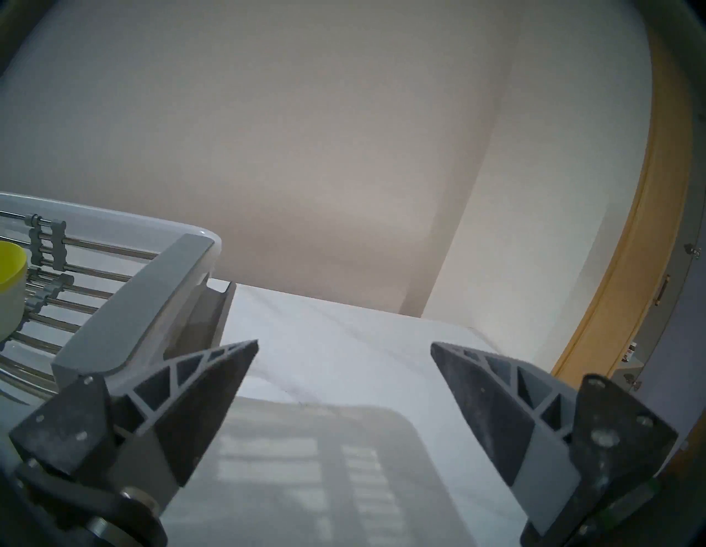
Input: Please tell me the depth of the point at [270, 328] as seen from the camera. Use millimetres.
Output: Roughly 571 millimetres from the viewpoint.
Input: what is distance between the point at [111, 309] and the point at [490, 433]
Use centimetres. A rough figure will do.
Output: Somewhere around 18 centimetres.
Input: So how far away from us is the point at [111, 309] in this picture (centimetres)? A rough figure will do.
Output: 13 centimetres from the camera.
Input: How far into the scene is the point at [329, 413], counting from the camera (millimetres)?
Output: Roughly 405 millimetres.
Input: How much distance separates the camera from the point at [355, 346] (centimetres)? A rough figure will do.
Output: Looks like 60 centimetres.
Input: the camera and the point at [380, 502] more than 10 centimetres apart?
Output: yes
